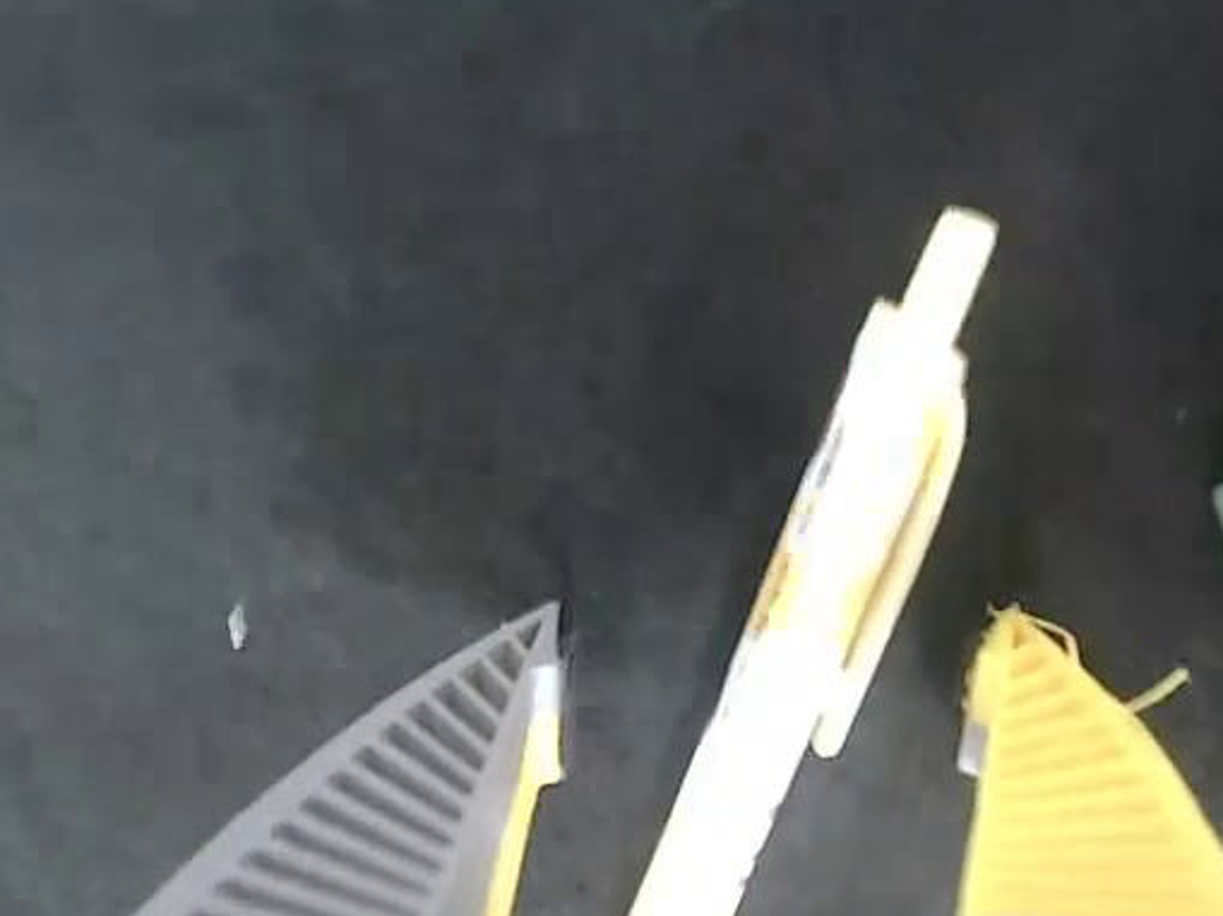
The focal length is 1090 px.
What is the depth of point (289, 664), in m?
0.140
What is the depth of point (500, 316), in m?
0.120
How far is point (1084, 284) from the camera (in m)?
0.110
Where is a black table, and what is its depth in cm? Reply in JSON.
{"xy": [246, 222], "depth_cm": 12.2}
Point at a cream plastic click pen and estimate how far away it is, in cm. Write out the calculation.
Pixel: (849, 558)
Opposite edges: (754, 601), (882, 652)
Apparent size = sqrt((882 - 754)^2 + (652 - 601)^2) = 138 px
Physical size: about 1.6 cm
Distance from the camera = focal length * physical size / apparent size = 1090 * 1.6 / 138 = 12.6 cm
